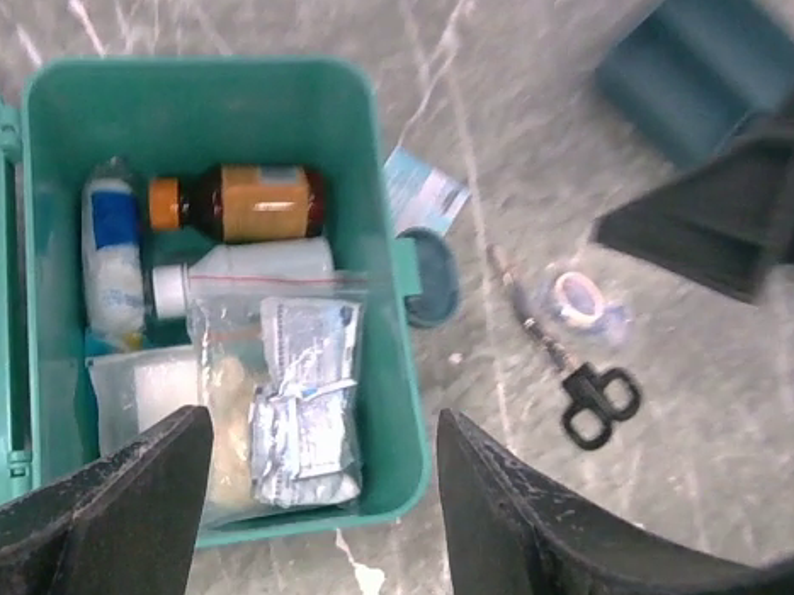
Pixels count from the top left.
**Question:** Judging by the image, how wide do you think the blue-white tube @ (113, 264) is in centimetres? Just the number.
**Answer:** 2.8

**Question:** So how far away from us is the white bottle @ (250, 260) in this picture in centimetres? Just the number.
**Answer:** 36.8

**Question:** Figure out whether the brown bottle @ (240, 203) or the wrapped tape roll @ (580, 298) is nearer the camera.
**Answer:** brown bottle

